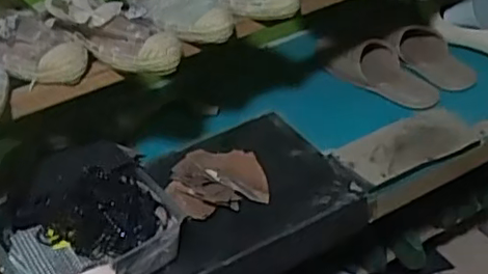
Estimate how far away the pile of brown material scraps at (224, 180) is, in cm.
88.2
